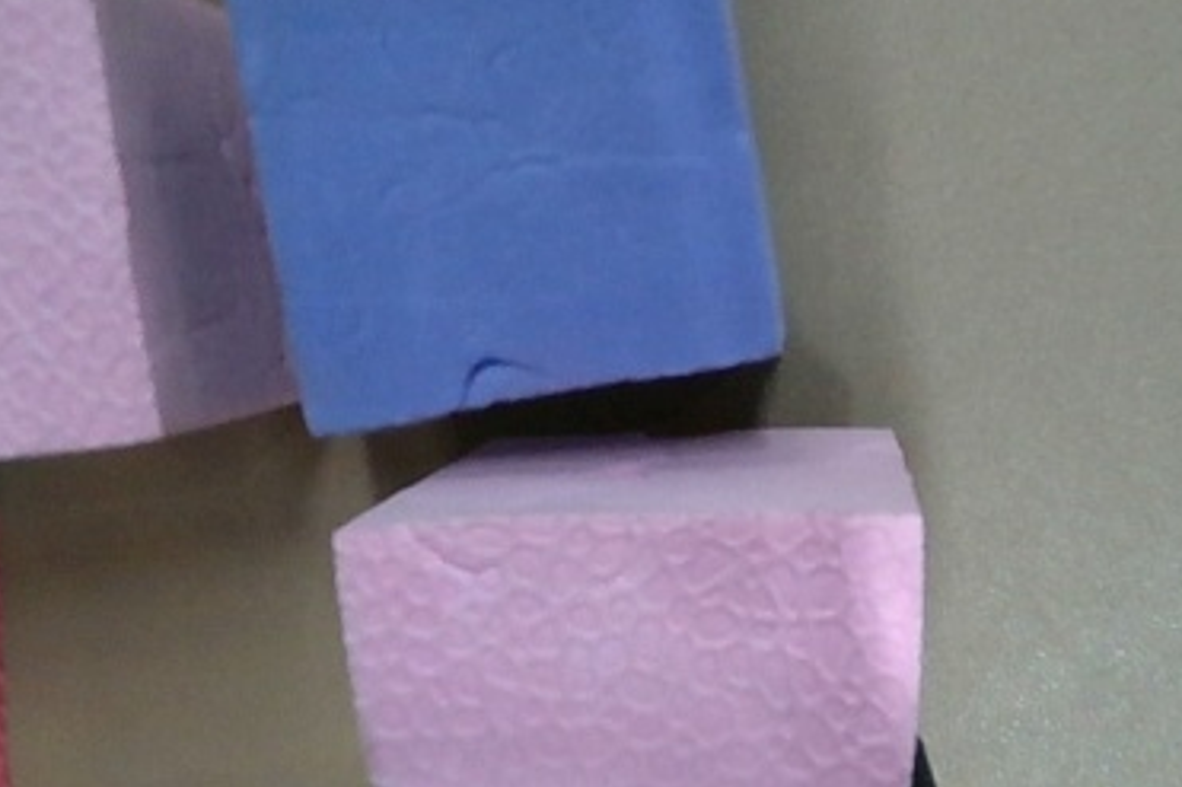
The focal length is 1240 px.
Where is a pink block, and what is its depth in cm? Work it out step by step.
Position in the image: (635, 651)
Edges: (366, 755), (911, 750)
Apparent size = sqrt((911 - 366)**2 + (755 - 750)**2) = 545 px
Real size ~ 5.7 cm
Distance from the camera = focal length * real size / apparent size = 1240 * 5.7 / 545 = 13.0 cm
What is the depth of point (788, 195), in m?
0.203
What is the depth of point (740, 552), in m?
0.124
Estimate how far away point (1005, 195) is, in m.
0.201
